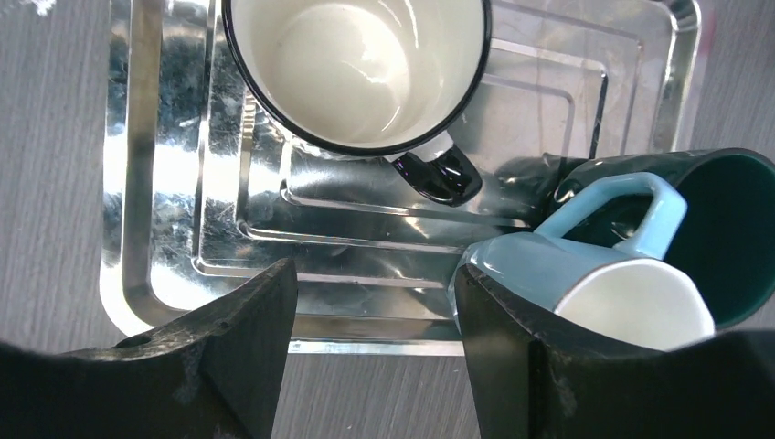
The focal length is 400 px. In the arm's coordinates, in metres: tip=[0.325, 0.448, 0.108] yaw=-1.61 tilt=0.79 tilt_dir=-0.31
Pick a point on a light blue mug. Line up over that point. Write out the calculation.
Light blue mug: pixel (611, 288)
Spot straight below the gripper: (337, 238)
Error right in the picture ≈ 0.090 m
Error up in the picture ≈ -0.006 m
Picture right, in the arm's axes = (cos(yaw), sin(yaw)) = (cos(-1.61), sin(-1.61)) = (-0.039, -0.999)
Picture up, in the arm's axes = (-sin(yaw), cos(yaw)) = (0.999, -0.039)
Move = error right · picture right + error up · picture up = 0.090 · (-0.039, -0.999) + (-0.006) · (0.999, -0.039) = (-0.010, -0.090) m
Goal = tip + move = (0.325, 0.448) + (-0.010, -0.090) = (0.315, 0.358) m
Distance to move = √((-0.010)² + (-0.090)²) = 0.091 m
Lined up before the move (within 0.02 m)? 0.091 ≥ 0.02, so no
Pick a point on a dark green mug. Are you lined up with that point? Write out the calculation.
Dark green mug: pixel (722, 178)
Spot straight below the gripper: (337, 238)
Error right in the picture ≈ 0.191 m
Error up in the picture ≈ 0.037 m
Picture right, in the arm's axes = (cos(yaw), sin(yaw)) = (cos(-1.61), sin(-1.61)) = (-0.039, -0.999)
Picture up, in the arm's axes = (-sin(yaw), cos(yaw)) = (0.999, -0.039)
Move = error right · picture right + error up · picture up = 0.191 · (-0.039, -0.999) + 0.037 · (0.999, -0.039) = (0.030, -0.192) m
Goal = tip + move = (0.325, 0.448) + (0.030, -0.192) = (0.355, 0.256) m
Distance to move = √(0.030² + (-0.192)²) = 0.194 m
Lined up (within 0.02 m)? 0.194 ≥ 0.02, so no
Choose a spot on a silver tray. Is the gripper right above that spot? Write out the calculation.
Silver tray: pixel (227, 201)
Spot straight below the gripper: (337, 238)
Error right in the picture ≈ -0.060 m
Error up in the picture ≈ 0.023 m
Picture right, in the arm's axes = (cos(yaw), sin(yaw)) = (cos(-1.61), sin(-1.61)) = (-0.039, -0.999)
Picture up, in the arm's axes = (-sin(yaw), cos(yaw)) = (0.999, -0.039)
Move = error right · picture right + error up · picture up = -0.060 · (-0.039, -0.999) + 0.023 · (0.999, -0.039) = (0.025, 0.059) m
Goal = tip + move = (0.325, 0.448) + (0.025, 0.059) = (0.350, 0.507) m
Distance to move = √(0.025² + 0.059²) = 0.064 m
Lined up (within 0.02 m)? 0.064 ≥ 0.02, so no
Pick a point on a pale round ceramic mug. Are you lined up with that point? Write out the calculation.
Pale round ceramic mug: pixel (362, 69)
Spot straight below the gripper: (337, 238)
Error right in the picture ≈ 0.015 m
Error up in the picture ≈ 0.097 m
Picture right, in the arm's axes = (cos(yaw), sin(yaw)) = (cos(-1.61), sin(-1.61)) = (-0.039, -0.999)
Picture up, in the arm's axes = (-sin(yaw), cos(yaw)) = (0.999, -0.039)
Move = error right · picture right + error up · picture up = 0.015 · (-0.039, -0.999) + 0.097 · (0.999, -0.039) = (0.096, -0.019) m
Goal = tip + move = (0.325, 0.448) + (0.096, -0.019) = (0.421, 0.429) m
Distance to move = √(0.096² + (-0.019)²) = 0.098 m
Lined up (within 0.02 m)? 0.098 ≥ 0.02, so no
